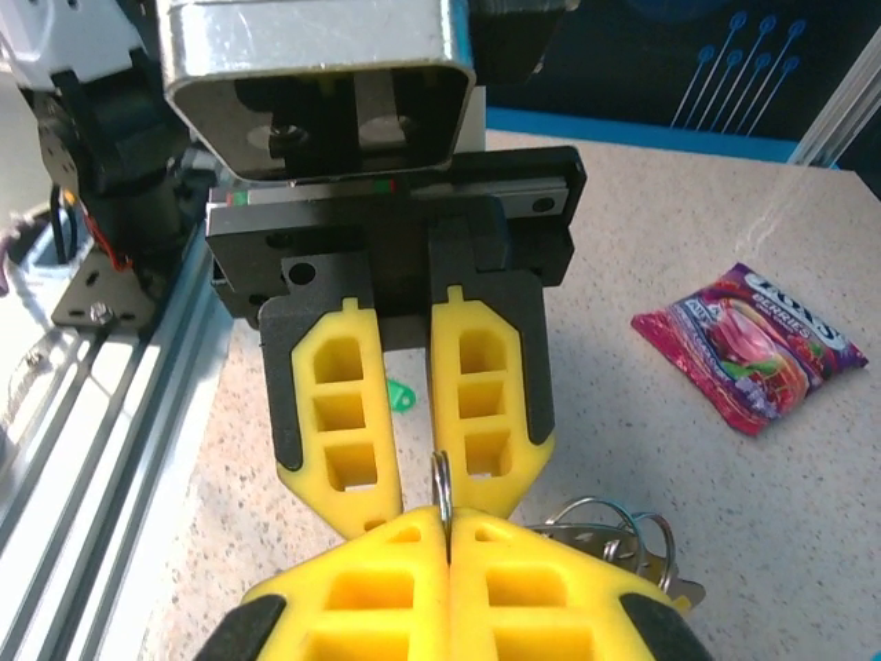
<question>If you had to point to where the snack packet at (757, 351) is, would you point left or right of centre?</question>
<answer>Right</answer>
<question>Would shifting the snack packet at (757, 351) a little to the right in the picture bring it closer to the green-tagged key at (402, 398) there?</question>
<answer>No</answer>
